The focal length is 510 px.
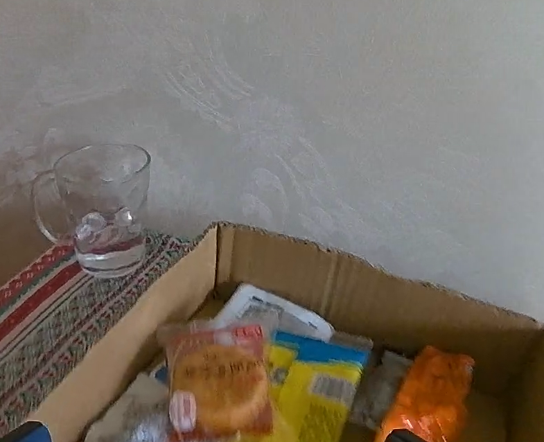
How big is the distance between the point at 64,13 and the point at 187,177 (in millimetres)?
188

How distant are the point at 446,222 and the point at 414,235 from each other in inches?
1.09

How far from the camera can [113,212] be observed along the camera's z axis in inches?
16.13

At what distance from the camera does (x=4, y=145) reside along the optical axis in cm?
50.4

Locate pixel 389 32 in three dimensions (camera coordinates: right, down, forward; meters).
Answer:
(0.080, -0.129, 0.328)

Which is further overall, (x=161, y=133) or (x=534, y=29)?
(x=161, y=133)

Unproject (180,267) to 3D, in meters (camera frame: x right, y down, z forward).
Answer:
(-0.059, 0.029, 0.330)

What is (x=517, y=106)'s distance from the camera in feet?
1.03

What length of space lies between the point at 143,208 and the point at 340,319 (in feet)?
0.60

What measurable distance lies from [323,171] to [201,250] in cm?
11.3

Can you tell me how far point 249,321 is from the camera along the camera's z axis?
0.35 metres

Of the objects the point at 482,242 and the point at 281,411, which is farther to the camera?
the point at 482,242

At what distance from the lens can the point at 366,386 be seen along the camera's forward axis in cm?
31.3

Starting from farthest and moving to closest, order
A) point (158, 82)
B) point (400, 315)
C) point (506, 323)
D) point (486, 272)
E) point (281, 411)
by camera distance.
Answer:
point (158, 82)
point (486, 272)
point (400, 315)
point (506, 323)
point (281, 411)

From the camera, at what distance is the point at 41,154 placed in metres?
0.49

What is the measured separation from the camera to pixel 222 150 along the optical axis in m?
0.41

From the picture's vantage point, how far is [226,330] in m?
0.31

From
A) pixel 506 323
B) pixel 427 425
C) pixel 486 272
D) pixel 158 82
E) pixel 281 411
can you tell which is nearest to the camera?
pixel 427 425

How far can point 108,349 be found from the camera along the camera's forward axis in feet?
0.88

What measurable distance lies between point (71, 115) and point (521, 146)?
15.00 inches

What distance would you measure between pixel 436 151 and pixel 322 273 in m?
0.12

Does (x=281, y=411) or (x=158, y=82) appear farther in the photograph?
(x=158, y=82)

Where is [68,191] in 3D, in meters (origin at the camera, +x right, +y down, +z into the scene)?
(-0.170, -0.029, 0.411)
